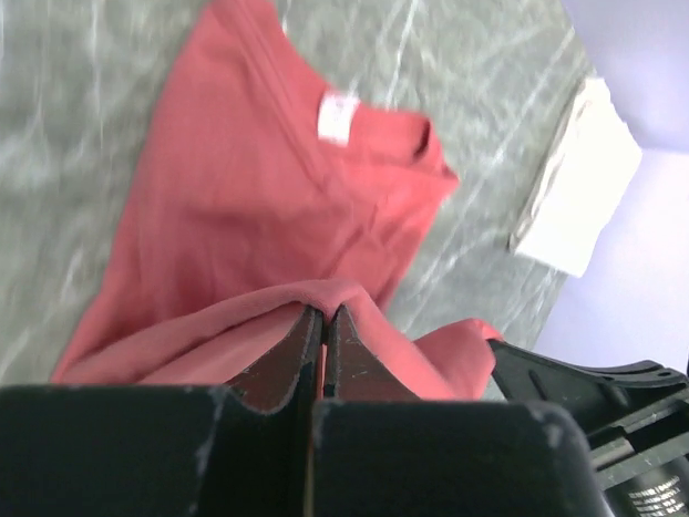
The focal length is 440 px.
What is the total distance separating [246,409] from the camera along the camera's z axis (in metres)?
0.040

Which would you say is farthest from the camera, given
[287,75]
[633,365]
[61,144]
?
[633,365]

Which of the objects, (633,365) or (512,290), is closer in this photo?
(633,365)

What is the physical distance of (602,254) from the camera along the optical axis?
0.713 meters

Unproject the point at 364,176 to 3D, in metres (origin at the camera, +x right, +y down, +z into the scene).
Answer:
(0.015, -0.060, 0.320)

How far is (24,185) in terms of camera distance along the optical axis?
0.632 feet

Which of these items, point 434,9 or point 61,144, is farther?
point 434,9

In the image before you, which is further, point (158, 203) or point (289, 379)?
point (158, 203)

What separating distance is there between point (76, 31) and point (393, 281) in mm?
278

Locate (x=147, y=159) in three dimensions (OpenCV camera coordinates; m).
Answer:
(-0.100, -0.050, 0.220)

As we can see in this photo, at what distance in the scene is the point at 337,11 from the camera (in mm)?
262

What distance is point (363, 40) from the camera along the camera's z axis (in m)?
0.282

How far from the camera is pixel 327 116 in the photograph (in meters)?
0.282

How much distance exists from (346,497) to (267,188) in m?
0.249

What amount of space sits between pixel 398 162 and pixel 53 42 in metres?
0.228

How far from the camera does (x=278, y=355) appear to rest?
0.096 metres

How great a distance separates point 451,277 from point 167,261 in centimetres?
30.9

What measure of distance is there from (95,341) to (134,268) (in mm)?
44

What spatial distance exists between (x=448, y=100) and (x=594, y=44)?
22.5cm

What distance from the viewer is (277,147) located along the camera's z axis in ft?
0.864

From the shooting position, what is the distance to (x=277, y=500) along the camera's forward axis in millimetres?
61

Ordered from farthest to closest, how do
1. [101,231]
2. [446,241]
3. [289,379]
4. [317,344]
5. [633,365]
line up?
[446,241]
[633,365]
[101,231]
[317,344]
[289,379]

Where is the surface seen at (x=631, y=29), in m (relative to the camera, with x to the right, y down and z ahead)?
(0.271, -0.216, 0.404)
